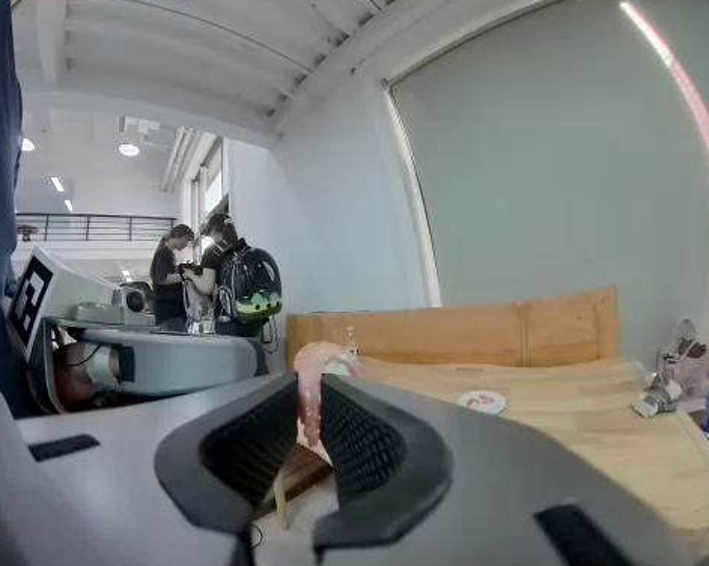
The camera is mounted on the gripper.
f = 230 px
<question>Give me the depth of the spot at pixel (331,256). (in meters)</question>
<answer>1.63</answer>
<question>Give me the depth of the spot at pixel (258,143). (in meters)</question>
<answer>1.90</answer>
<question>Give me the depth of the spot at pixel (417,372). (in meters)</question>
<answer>1.02</answer>
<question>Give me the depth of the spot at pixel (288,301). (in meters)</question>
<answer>1.97</answer>
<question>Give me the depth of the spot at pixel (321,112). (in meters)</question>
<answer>1.60</answer>
